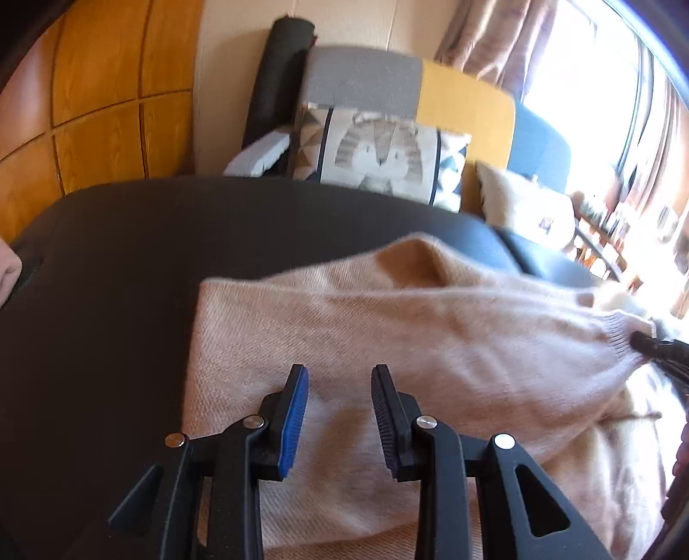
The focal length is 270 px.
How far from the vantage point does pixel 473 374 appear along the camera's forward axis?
0.429 feet

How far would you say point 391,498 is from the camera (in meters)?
0.091

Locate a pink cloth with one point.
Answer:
[9, 272]

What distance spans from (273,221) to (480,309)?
8.21 inches

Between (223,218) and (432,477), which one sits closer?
(432,477)

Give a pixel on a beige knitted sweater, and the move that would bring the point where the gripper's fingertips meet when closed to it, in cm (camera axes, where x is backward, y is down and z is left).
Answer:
(431,328), offset (-2.0, -1.9, -5.5)

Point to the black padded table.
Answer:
[108,280]

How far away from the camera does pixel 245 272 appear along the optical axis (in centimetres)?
19.9

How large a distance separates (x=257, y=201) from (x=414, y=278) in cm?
20.4

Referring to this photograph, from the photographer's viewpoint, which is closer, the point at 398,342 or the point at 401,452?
the point at 401,452

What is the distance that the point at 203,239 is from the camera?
0.221 m

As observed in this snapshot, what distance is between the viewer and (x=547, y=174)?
71.7cm

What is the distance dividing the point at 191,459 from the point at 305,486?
5.3 cm

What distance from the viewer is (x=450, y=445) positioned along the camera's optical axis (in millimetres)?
63

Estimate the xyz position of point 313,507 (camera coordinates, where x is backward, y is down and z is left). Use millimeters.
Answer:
(-86, 86, 11)

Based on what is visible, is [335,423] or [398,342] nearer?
[335,423]

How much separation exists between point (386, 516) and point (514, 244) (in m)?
0.390

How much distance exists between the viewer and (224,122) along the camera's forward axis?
0.894m

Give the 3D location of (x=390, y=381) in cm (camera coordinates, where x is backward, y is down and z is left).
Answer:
(-10.1, 3.2, -2.1)

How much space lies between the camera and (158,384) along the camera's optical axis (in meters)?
0.124
